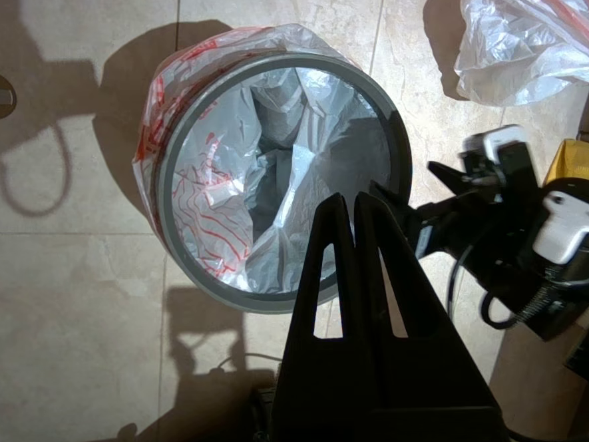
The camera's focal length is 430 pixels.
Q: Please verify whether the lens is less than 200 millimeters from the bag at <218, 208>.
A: no
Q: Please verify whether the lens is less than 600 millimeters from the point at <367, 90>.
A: yes
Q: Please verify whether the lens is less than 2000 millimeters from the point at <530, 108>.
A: yes
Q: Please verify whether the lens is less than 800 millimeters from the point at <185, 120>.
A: yes
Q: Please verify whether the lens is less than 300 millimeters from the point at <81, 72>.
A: no
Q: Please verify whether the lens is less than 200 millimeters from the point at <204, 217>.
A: no
